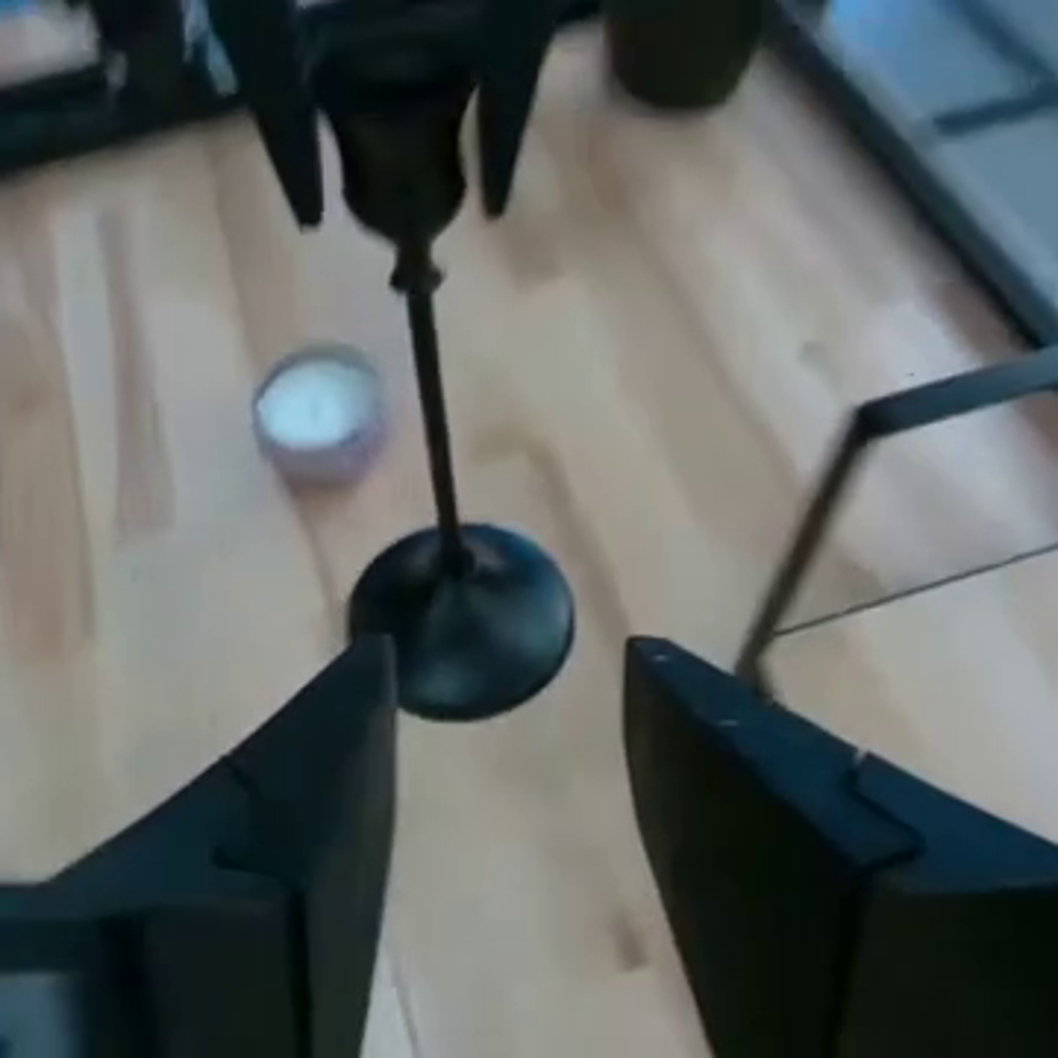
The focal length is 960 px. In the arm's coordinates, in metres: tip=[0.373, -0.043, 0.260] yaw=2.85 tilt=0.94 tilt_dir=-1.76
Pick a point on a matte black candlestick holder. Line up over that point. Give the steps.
Matte black candlestick holder: pixel (459, 592)
Going straight down, the gripper lands at: (575, 981)
Offset right in the image ≈ -0.022 m
Offset up in the image ≈ 0.080 m
Image right, in the arm's axes = (cos(yaw), sin(yaw)) = (cos(2.85), sin(2.85)) = (-0.958, 0.287)
Image up, in the arm's axes = (-sin(yaw), cos(yaw)) = (-0.287, -0.958)
Move = offset right × image right + offset up × image up = -0.022 × (-0.958, 0.287) + 0.080 × (-0.287, -0.958) = (-0.002, -0.083) m
Target = tip + move = (0.373, -0.043) + (-0.002, -0.083) = (0.371, -0.126) m
Distance to move = √((-0.002)² + (-0.083)²) = 0.083 m
Already lined up (within 0.02 m)? 0.083 ≥ 0.02, so no
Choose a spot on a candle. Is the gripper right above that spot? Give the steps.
Candle: pixel (315, 401)
Going straight down, the gripper lands at: (575, 981)
Offset right in the image ≈ -0.098 m
Offset up in the image ≈ 0.237 m
Image right, in the arm's axes = (cos(yaw), sin(yaw)) = (cos(2.85), sin(2.85)) = (-0.958, 0.287)
Image up, in the arm's axes = (-sin(yaw), cos(yaw)) = (-0.287, -0.958)
Move = offset right × image right + offset up × image up = -0.098 × (-0.958, 0.287) + 0.237 × (-0.287, -0.958) = (0.026, -0.255) m
Target = tip + move = (0.373, -0.043) + (0.026, -0.255) = (0.399, -0.298) m
Distance to move = √(0.026² + (-0.255)²) = 0.256 m
Lined up (within 0.02 m)? 0.256 ≥ 0.02, so no
